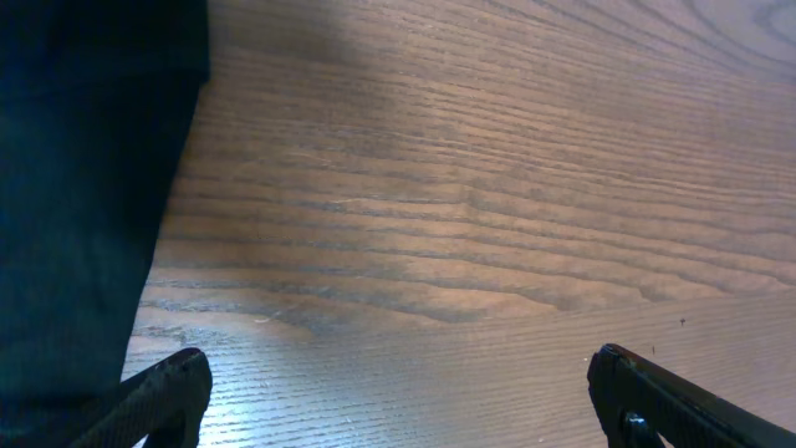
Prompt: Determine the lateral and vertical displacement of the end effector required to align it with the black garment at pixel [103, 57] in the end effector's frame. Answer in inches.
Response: left by 5.0 inches / up by 2.4 inches

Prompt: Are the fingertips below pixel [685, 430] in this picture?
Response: no

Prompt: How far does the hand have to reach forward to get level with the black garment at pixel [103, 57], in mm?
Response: approximately 113 millimetres

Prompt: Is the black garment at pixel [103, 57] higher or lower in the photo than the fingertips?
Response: higher

